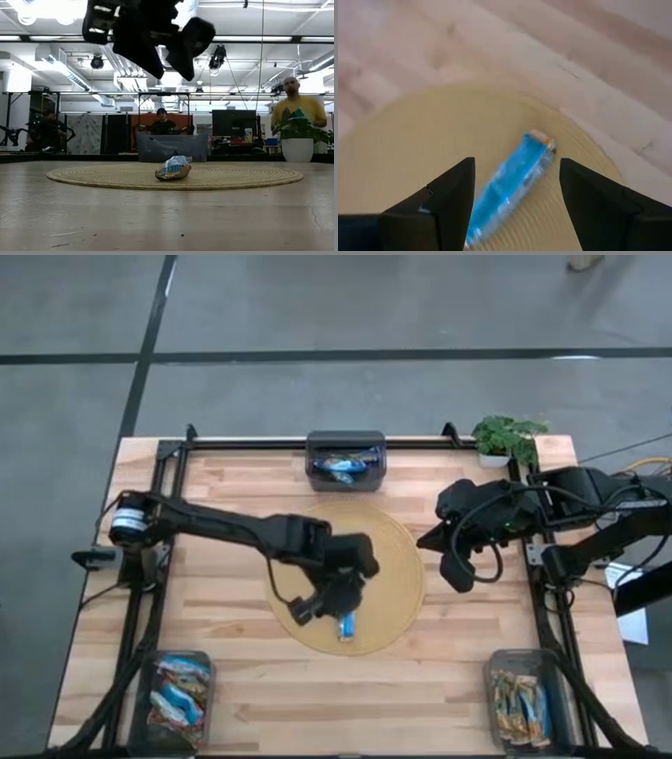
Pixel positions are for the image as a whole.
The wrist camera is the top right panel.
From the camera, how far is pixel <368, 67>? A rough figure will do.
26 cm
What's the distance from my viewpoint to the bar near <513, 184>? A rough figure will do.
20 cm
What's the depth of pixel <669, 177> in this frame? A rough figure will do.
22 cm
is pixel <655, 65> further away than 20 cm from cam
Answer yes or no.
Yes
